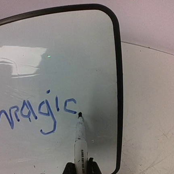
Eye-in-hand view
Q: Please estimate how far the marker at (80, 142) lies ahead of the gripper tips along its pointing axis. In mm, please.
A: 16 mm.
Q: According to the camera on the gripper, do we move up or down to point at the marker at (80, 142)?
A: Up.
